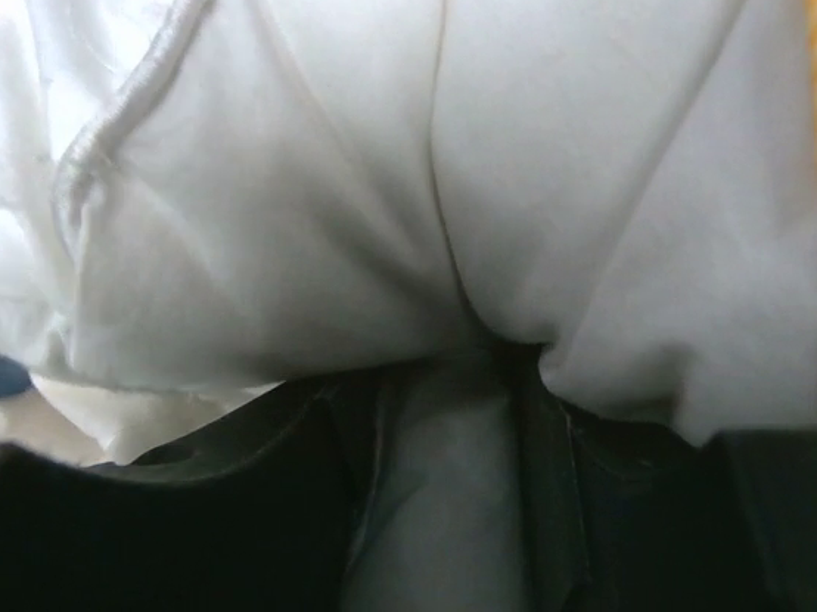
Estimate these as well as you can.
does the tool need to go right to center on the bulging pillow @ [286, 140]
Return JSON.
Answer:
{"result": false}
